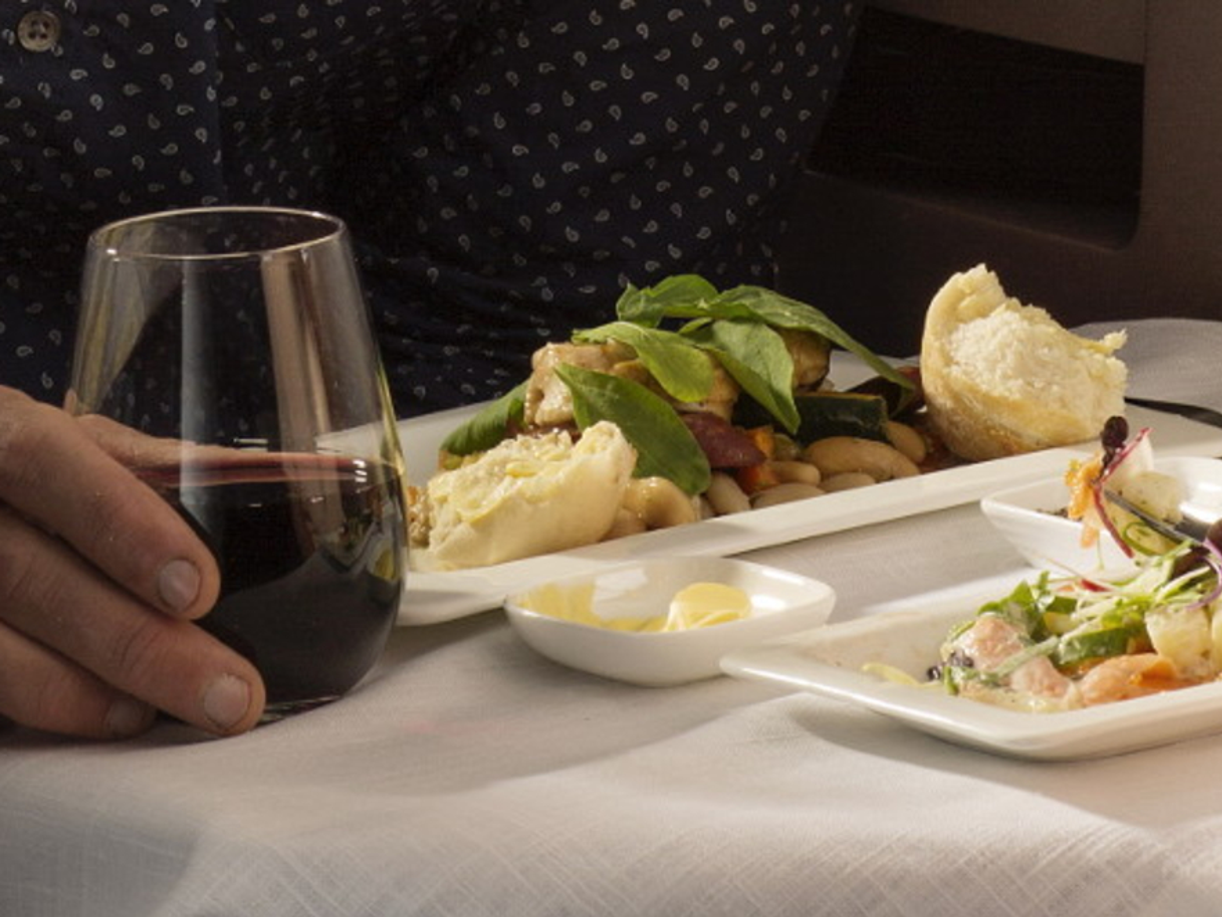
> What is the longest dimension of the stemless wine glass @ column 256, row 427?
About 10.4 cm
